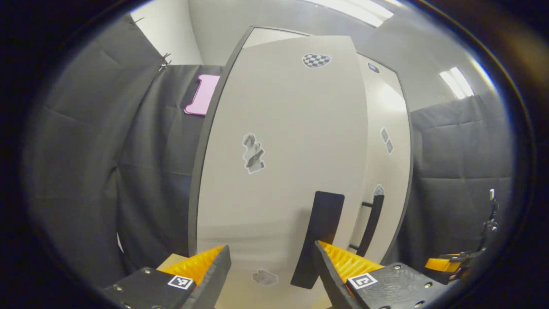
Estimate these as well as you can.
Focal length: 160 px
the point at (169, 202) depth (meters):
0.744
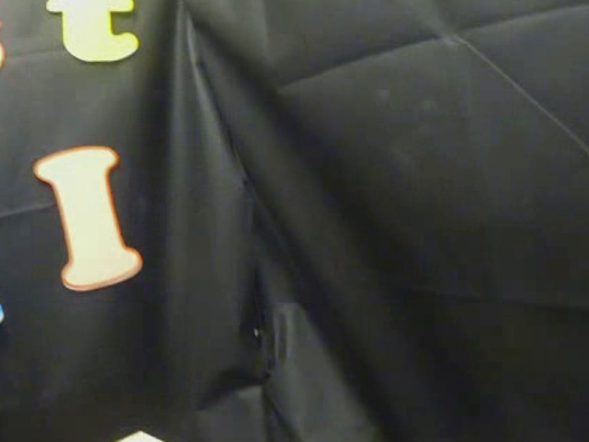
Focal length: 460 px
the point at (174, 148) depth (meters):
0.919
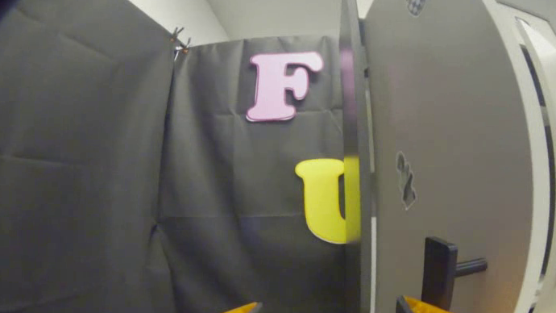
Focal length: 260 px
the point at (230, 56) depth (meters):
1.120
